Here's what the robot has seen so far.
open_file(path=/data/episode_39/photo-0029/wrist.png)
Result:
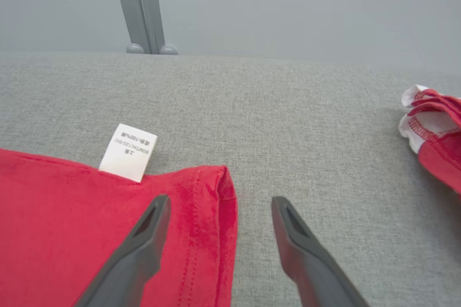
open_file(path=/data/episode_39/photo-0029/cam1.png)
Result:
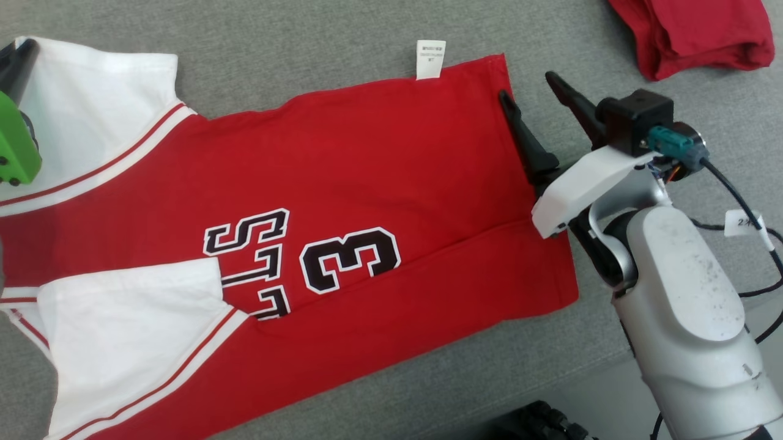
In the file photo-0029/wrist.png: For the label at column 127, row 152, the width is 2.6 centimetres.
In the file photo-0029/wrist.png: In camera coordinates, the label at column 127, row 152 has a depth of 15.7 centimetres.
